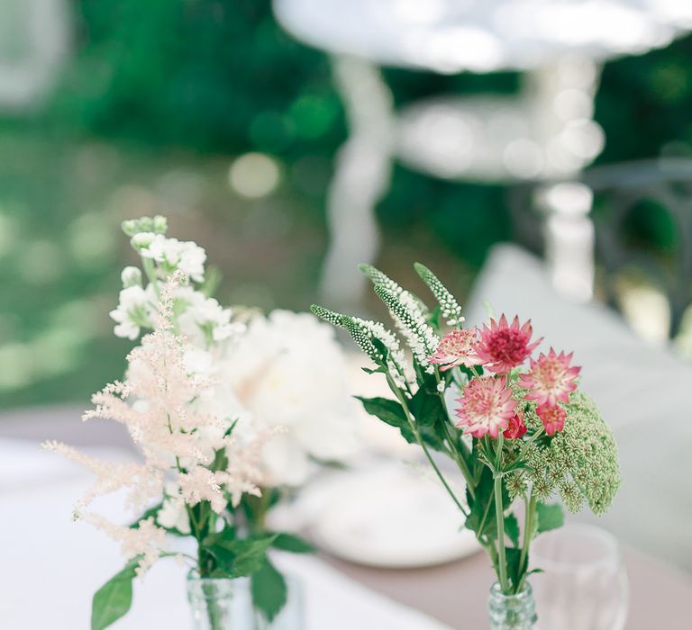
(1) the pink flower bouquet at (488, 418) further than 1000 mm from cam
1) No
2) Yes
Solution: 1) No
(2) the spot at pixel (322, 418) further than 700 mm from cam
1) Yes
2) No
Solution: 1) Yes
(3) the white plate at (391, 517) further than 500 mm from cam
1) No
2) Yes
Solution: 2) Yes
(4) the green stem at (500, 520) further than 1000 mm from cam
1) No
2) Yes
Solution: 1) No
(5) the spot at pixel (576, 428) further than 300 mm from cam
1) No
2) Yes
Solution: 2) Yes
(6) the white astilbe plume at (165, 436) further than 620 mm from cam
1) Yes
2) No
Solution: 1) Yes
